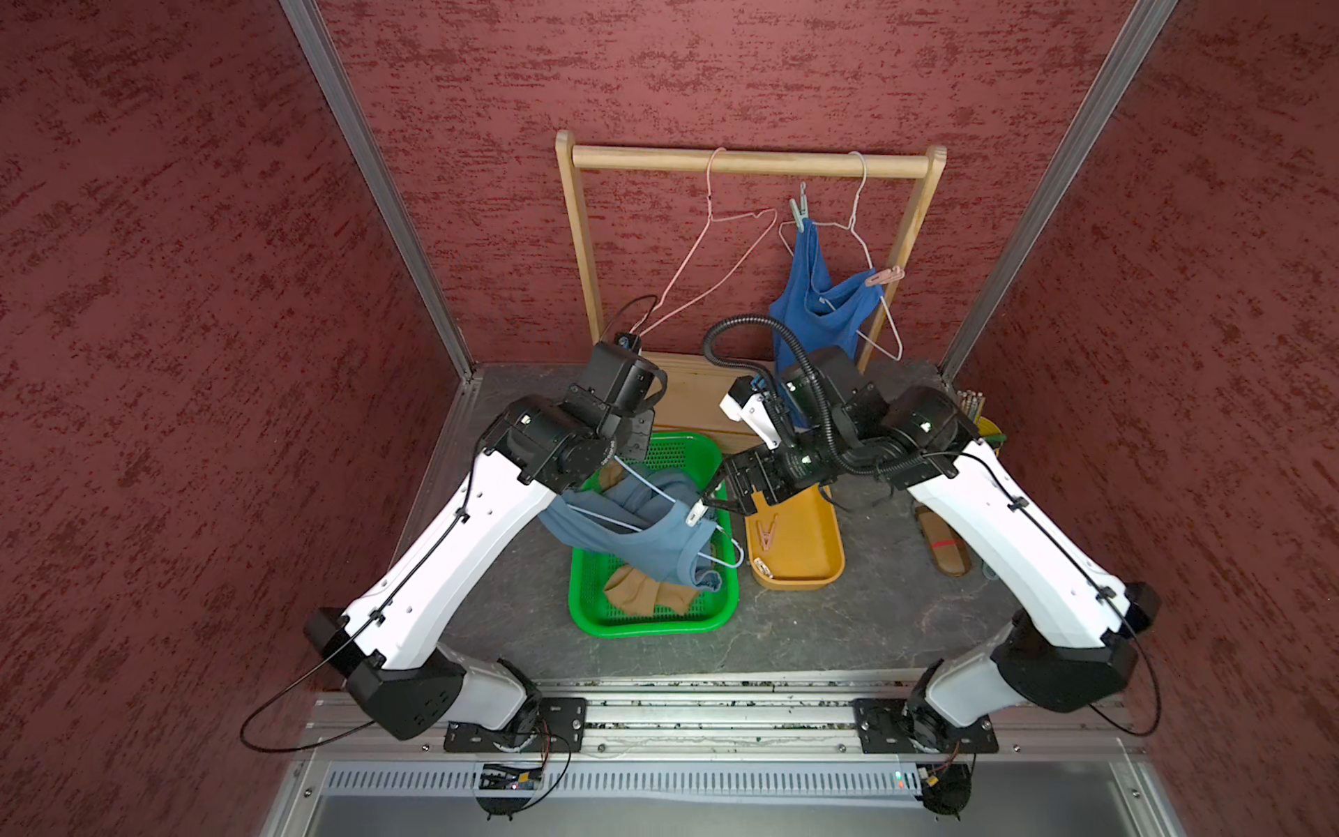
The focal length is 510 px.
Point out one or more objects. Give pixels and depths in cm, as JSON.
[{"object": "white wire hanger", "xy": [898, 357], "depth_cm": 74.4}, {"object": "pink clothespin", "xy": [887, 275], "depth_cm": 72.7}, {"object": "teal clothespin", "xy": [801, 216], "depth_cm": 86.6}]
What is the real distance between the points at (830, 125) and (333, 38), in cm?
77.3
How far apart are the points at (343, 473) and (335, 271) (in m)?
0.326
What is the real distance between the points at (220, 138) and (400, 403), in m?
0.493
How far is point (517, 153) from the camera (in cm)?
87.4
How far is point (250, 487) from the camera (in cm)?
64.9
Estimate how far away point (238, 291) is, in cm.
63.3
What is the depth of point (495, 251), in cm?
102.8
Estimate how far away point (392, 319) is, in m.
0.963
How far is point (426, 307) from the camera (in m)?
1.095
